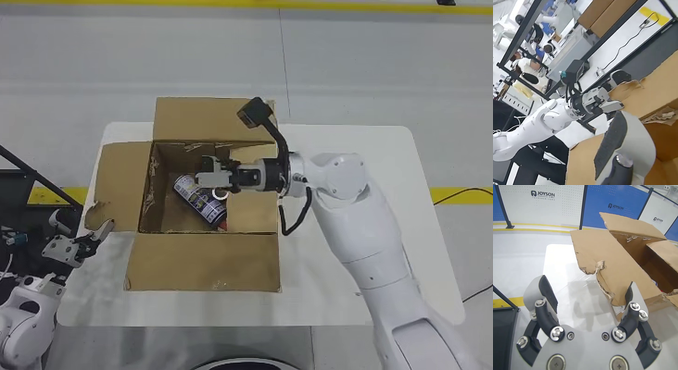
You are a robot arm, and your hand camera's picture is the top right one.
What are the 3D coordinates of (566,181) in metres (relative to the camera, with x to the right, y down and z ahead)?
(-0.036, 0.182, 0.289)

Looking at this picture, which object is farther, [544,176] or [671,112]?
[544,176]

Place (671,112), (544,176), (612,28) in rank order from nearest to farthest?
(671,112) < (612,28) < (544,176)

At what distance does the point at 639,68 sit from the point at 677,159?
673 mm

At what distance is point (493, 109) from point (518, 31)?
0.44m

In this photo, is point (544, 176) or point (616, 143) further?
point (544, 176)

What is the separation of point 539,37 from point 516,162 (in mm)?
1593

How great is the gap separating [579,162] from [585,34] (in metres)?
0.59

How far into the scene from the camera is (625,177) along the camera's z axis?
70 mm

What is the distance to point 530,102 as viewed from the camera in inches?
94.44

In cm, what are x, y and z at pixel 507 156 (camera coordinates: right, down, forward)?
(-30.9, 26.3, 53.0)

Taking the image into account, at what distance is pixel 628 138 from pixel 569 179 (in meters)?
0.26

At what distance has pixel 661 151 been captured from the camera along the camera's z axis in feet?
1.17

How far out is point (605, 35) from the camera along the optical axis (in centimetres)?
67.8

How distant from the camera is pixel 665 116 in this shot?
291mm

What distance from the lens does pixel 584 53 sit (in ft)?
2.46

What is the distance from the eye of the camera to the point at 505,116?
2.543ft

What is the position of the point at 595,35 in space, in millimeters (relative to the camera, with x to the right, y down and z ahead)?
(40, -241, 692)

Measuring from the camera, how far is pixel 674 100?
0.906 feet

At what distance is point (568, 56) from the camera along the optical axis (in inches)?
30.54

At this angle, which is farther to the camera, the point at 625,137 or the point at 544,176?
the point at 544,176

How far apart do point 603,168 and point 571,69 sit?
13.11 inches

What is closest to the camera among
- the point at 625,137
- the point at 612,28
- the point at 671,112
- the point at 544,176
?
the point at 625,137
